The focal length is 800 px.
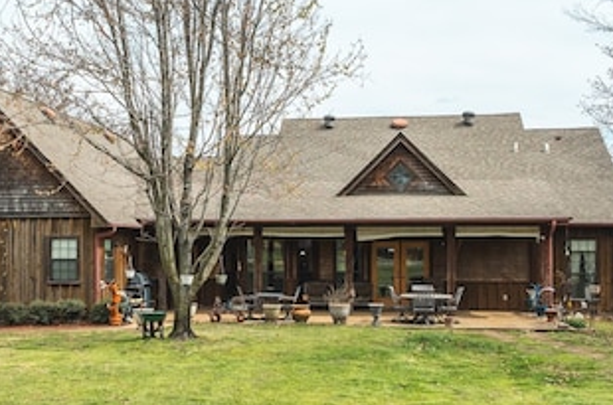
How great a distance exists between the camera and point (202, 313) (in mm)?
24128

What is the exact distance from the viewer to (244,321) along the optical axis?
2181 centimetres

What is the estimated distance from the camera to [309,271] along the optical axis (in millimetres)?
25514

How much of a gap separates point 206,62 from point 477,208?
1010 centimetres

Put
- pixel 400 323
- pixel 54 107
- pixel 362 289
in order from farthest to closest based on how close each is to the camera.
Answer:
1. pixel 362 289
2. pixel 400 323
3. pixel 54 107

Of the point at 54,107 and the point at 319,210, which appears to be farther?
the point at 319,210

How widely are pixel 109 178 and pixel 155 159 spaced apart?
10.8 meters

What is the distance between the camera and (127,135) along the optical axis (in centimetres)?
1728

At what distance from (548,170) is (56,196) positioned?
1652 centimetres

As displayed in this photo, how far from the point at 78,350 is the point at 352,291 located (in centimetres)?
994

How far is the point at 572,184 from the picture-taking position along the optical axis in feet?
89.4

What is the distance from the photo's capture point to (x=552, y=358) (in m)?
15.1

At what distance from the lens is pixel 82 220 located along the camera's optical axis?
22.1m

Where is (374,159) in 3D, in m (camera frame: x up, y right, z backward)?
(1.36, 2.08, -25.24)

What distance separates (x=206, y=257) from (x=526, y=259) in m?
11.2

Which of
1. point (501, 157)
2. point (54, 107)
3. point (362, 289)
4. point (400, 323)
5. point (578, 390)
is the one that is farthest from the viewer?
point (501, 157)

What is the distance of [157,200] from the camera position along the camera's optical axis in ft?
56.3

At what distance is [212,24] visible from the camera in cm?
1628

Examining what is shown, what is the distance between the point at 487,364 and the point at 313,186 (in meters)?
12.6

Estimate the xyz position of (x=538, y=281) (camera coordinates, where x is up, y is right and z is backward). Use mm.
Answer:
(-2315, 6766, -24395)

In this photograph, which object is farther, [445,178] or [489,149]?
[489,149]

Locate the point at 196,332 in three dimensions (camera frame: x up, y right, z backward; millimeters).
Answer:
(-3026, -2562, -18529)

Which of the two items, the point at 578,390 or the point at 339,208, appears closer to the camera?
the point at 578,390
